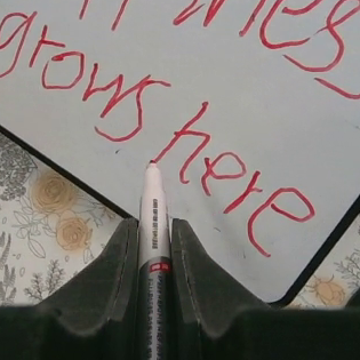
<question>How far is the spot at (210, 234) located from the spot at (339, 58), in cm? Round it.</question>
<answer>13 centimeters</answer>
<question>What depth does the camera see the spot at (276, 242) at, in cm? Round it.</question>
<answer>26 centimeters</answer>
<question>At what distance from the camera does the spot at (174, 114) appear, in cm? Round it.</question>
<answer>27 centimeters</answer>
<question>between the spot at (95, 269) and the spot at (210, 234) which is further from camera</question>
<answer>the spot at (210, 234)</answer>
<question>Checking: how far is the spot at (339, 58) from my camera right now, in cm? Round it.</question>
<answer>23 centimeters</answer>
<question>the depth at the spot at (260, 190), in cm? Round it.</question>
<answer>26 centimeters</answer>
